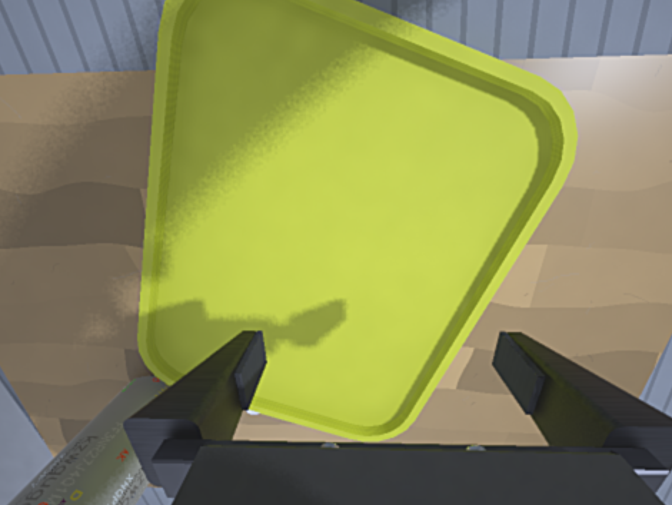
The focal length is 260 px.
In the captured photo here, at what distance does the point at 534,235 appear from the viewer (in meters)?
0.183

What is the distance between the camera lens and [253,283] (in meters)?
0.206

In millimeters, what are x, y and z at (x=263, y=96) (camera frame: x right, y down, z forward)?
(-44, -93, 164)

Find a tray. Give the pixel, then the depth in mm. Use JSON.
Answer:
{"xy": [335, 196], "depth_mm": 180}

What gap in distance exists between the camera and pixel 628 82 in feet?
0.498

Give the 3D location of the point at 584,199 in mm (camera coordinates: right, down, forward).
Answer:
(164, -34, 174)

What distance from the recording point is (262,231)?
191 millimetres

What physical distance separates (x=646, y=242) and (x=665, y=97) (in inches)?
3.55

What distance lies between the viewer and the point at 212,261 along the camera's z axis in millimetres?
202

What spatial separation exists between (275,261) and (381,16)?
0.515 ft

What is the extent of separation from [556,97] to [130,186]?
27.2 centimetres

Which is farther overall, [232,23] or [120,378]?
[120,378]

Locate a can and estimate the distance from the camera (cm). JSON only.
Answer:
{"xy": [86, 475], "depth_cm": 16.8}

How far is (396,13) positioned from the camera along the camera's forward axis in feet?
0.491

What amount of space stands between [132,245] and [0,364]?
8.09 inches

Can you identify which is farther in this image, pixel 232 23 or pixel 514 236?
pixel 514 236

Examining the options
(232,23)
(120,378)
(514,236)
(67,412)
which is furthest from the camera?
(67,412)

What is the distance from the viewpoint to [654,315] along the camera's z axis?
19.7 cm

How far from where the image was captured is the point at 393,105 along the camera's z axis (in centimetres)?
16.1
